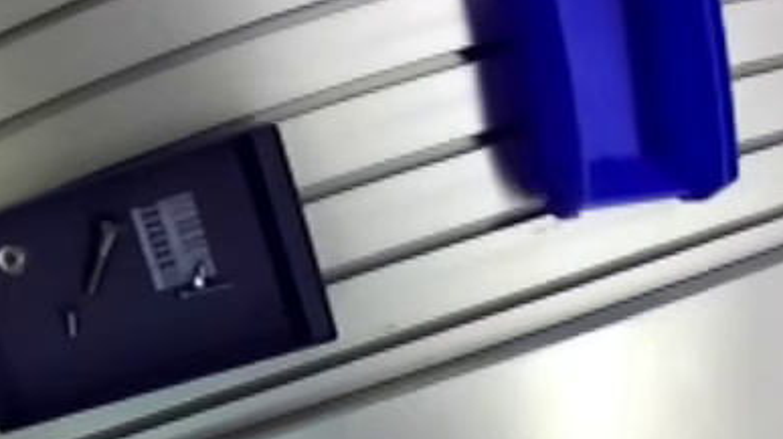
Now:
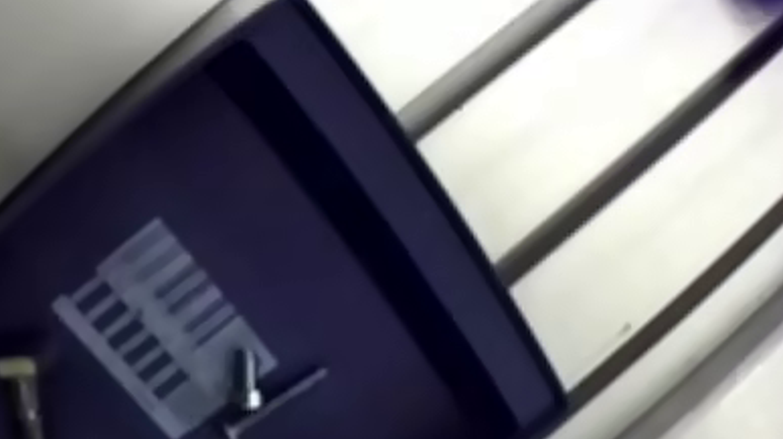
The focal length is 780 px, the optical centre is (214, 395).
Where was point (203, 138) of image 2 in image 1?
[220, 167]
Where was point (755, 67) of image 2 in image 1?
[510, 225]
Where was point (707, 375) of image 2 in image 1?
[431, 371]
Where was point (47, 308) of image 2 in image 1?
[129, 210]
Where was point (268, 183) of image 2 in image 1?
[239, 195]
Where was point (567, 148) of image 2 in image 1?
[382, 229]
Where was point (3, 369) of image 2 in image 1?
[103, 225]
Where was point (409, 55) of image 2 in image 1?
[321, 164]
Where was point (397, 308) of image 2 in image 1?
[275, 269]
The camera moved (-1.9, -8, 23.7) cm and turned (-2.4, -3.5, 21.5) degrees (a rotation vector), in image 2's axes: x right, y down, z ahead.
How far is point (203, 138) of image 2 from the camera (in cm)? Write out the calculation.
Match in image 1: (220, 167)
Lens distortion: too large to triangulate
Depth ≈ 17.8 cm
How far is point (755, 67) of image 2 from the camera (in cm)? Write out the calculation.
Match in image 1: (510, 225)
Lens distortion: too large to triangulate
Depth ≈ 18.2 cm
